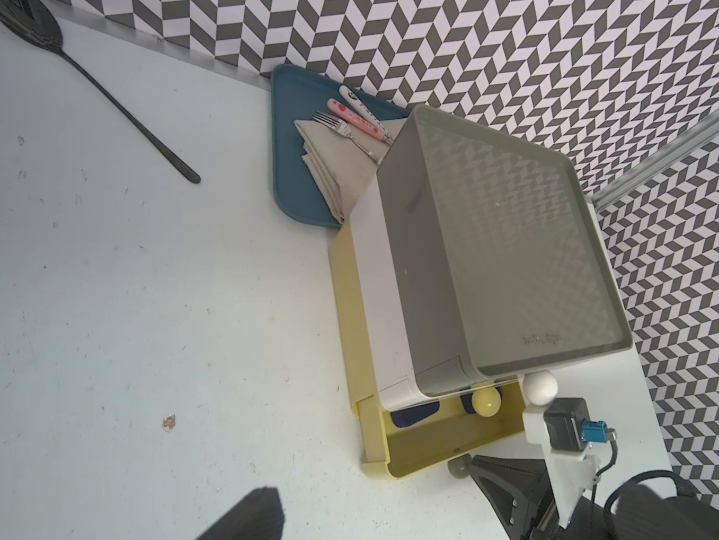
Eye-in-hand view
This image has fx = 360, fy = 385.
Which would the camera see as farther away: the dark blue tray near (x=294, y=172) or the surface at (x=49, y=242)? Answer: the dark blue tray near (x=294, y=172)
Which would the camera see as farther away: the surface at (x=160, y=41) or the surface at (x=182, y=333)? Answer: the surface at (x=160, y=41)
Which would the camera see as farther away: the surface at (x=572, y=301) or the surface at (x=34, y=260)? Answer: the surface at (x=34, y=260)
